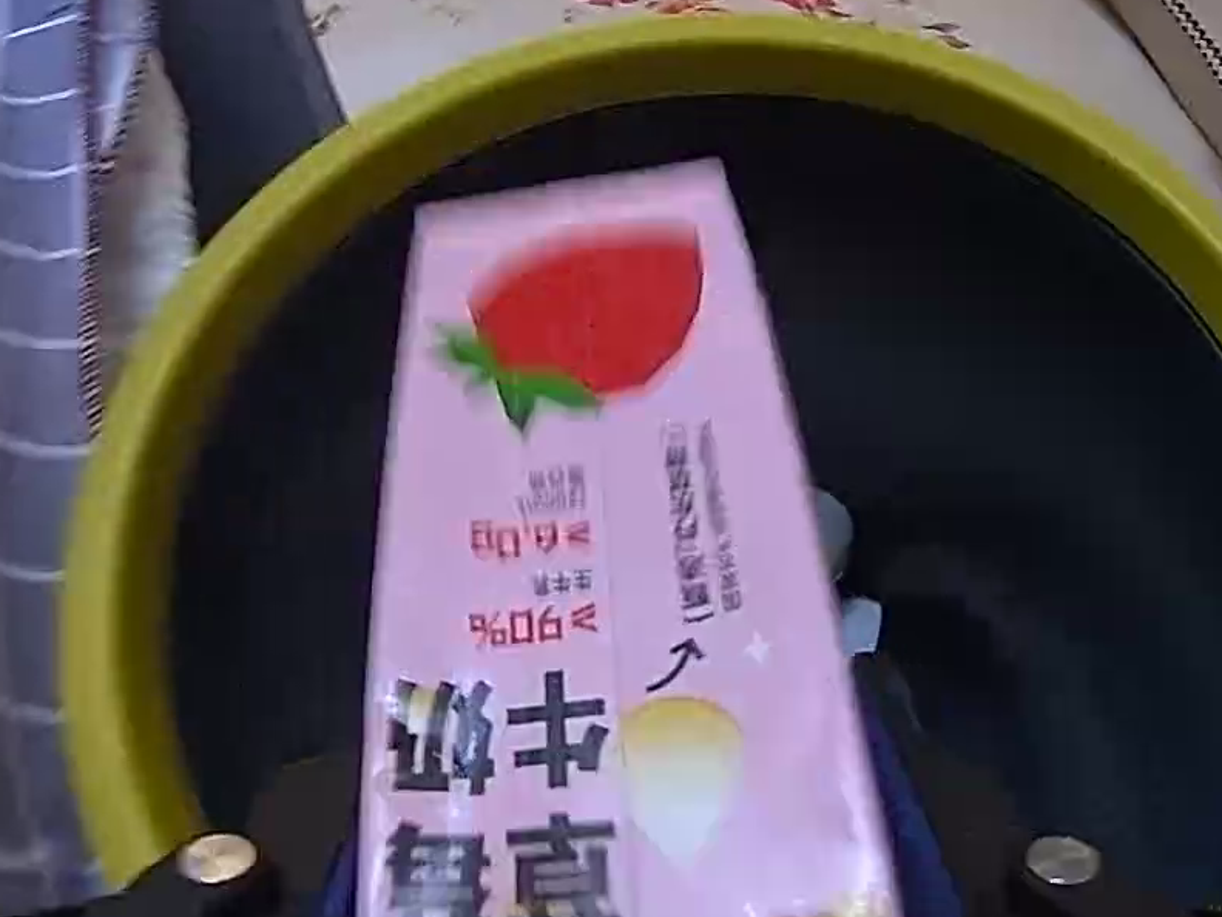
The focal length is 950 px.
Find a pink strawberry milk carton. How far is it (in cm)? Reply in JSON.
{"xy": [624, 831], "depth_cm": 8.1}
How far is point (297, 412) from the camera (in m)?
0.187
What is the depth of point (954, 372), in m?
0.219
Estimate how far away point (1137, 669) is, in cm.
18.5
